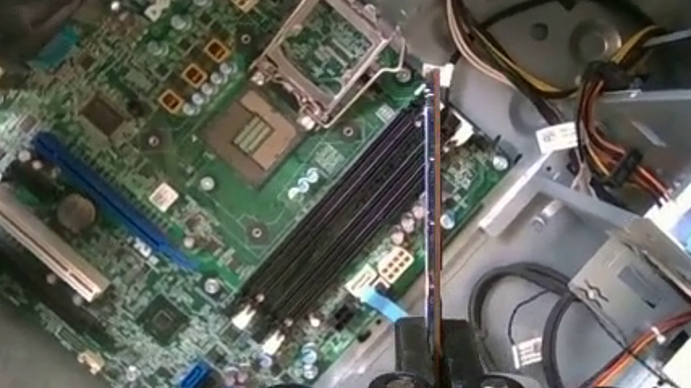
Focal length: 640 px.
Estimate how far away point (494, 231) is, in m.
0.360
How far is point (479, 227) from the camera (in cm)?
36.4
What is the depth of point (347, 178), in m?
0.346
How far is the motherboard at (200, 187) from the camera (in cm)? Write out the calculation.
True span ~ 24.8 cm
Edge pixels: (57, 337), (371, 10)
Apparent span = sqrt((371 - 57)**2 + (337 - 10)**2) = 453 px
Distance from the camera = focal length * true span / apparent span = 640 * 24.8 / 453 = 35.0 cm
